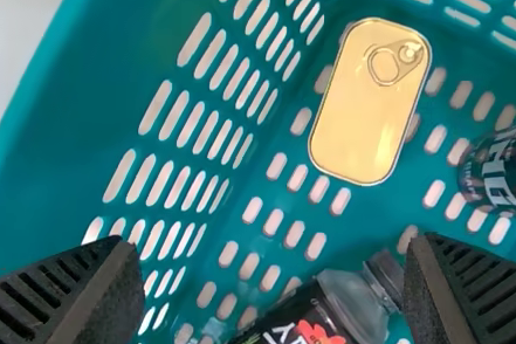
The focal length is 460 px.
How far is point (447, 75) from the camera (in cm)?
32.6
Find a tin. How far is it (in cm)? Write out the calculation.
Location: (382, 64)
Endpoints: (343, 178), (396, 23)
Apparent size = √((396 - 343)² + (178 - 23)²) = 164 px
Physical size ≈ 10.0 cm
Depth = focal length · physical size / apparent size = 460 · 10.0 / 164 = 28.0 cm
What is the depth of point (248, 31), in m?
0.234
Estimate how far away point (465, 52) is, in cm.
32.0
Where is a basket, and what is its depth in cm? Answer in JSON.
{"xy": [156, 126], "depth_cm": 20.6}
